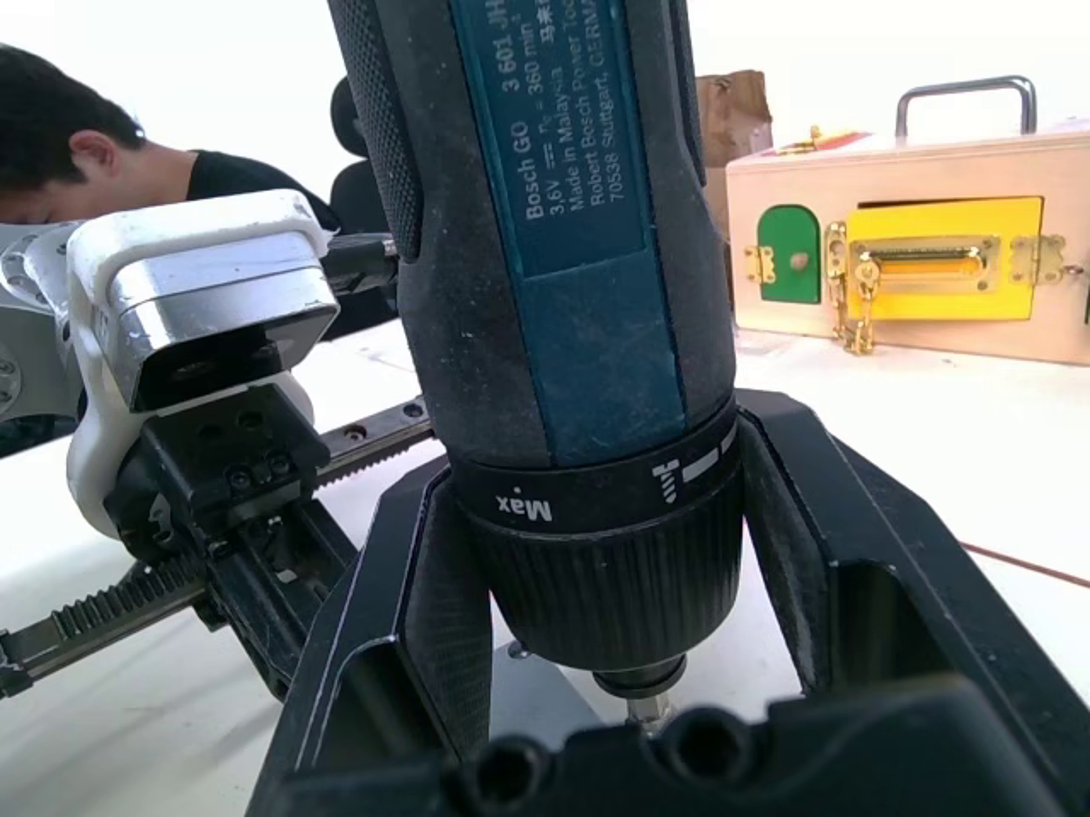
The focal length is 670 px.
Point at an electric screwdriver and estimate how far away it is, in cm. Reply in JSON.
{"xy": [532, 131], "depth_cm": 6.1}
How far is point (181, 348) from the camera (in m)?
0.116
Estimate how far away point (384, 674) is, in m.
0.062
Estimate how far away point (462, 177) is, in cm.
6.2
